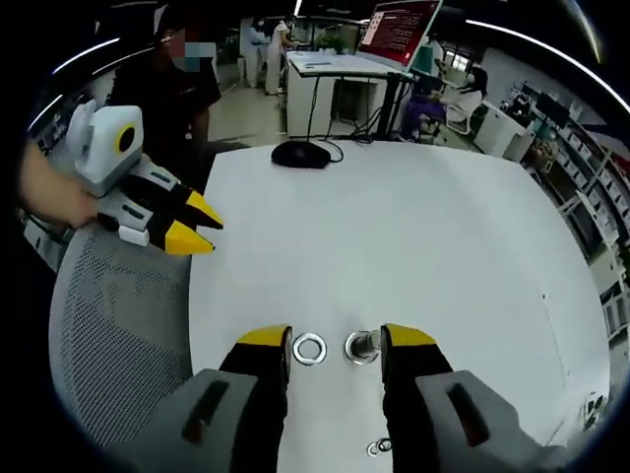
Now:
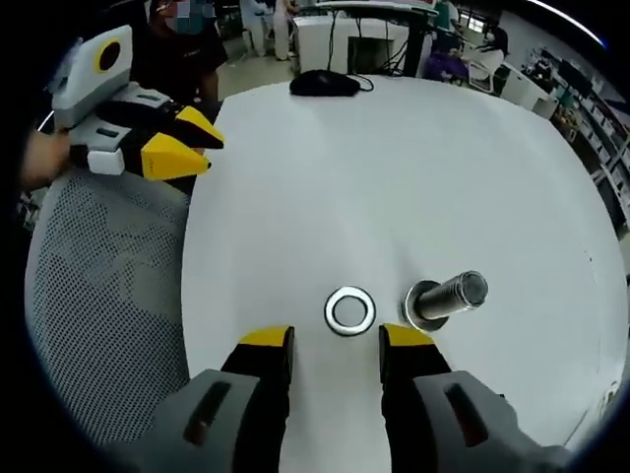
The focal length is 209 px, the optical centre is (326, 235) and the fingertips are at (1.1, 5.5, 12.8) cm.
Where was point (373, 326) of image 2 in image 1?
[326, 359]
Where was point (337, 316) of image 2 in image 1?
[301, 352]
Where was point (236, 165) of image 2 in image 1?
[229, 232]
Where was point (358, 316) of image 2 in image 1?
[315, 352]
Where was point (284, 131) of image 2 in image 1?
[266, 203]
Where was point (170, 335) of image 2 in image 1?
[175, 366]
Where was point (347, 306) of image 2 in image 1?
[308, 345]
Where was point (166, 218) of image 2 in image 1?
[172, 271]
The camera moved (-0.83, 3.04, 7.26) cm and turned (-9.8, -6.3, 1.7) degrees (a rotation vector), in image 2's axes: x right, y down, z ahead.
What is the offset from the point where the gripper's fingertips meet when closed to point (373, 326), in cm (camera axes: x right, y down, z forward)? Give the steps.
Same point in image 1: (326, 359)
Lens distortion: too large to triangulate
Depth by eye: about 13.4 cm
Right of the camera: about 3.3 cm
Down from the camera: about 6.4 cm
Offset = (right, down, depth) - fingertips = (3.3, 6.4, 13.4) - (1.1, 5.5, 12.8) = (2.2, 0.9, 0.6) cm
If I closed now, would that point be between the fingertips? maybe
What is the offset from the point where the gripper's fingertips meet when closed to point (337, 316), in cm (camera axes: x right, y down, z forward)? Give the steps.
Same point in image 1: (301, 352)
Lens distortion: too large to triangulate
Depth by eye: about 13.8 cm
Right of the camera: about 0.8 cm
Down from the camera: about 5.7 cm
Offset = (right, down, depth) - fingertips = (0.8, 5.7, 13.8) - (1.1, 5.5, 12.8) = (-0.3, 0.2, 1.0) cm
If I closed now, would that point be between the fingertips? maybe
